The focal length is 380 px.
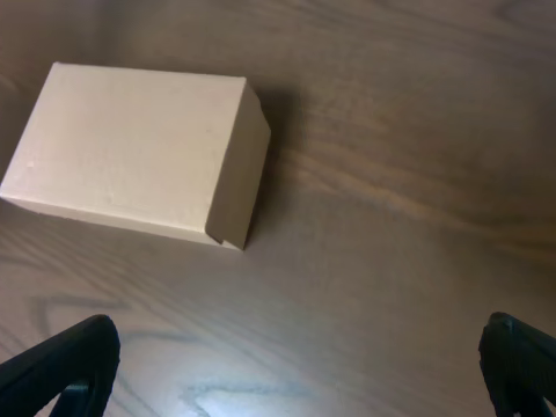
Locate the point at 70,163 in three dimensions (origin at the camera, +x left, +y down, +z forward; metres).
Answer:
(0.175, -0.038, 0.325)

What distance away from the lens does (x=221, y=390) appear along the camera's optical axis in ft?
1.123

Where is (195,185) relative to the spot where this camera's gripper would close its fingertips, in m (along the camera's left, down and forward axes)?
(0.068, -0.052, 0.199)

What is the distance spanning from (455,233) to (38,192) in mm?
365

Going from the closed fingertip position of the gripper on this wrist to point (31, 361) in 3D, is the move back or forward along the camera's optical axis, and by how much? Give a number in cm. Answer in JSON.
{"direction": "back", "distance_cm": 2.1}

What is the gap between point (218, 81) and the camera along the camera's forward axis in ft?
1.044

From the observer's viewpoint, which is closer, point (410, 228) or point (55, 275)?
point (410, 228)

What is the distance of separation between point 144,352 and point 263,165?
0.718 feet

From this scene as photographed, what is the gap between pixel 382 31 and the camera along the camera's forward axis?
1.362ft

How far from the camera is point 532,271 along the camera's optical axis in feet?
1.032

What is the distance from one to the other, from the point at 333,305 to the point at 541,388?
0.918ft

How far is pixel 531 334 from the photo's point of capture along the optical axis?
0.248ft

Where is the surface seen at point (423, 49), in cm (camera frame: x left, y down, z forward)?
(-15.8, -17.3, 39.8)

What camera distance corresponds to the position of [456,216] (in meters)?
0.342

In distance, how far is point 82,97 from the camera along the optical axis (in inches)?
13.50

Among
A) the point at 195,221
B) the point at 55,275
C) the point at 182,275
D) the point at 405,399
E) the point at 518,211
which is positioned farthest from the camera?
the point at 55,275

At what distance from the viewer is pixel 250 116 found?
0.331m

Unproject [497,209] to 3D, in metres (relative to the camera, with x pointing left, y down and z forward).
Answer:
(-0.202, 0.000, 0.335)

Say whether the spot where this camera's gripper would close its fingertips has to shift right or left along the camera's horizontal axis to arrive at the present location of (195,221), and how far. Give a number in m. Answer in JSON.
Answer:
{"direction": "left", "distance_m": 0.066}

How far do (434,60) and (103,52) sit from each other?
1.336 feet

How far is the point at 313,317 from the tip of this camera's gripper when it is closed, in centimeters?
25.8

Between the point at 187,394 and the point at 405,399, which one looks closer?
the point at 405,399

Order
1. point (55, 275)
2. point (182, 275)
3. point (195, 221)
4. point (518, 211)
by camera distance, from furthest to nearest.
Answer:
point (55, 275) > point (182, 275) > point (518, 211) > point (195, 221)

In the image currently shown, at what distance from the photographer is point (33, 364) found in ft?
0.239

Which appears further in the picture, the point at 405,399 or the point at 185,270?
the point at 185,270

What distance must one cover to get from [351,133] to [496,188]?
0.148m

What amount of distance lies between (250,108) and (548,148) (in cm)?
28.1
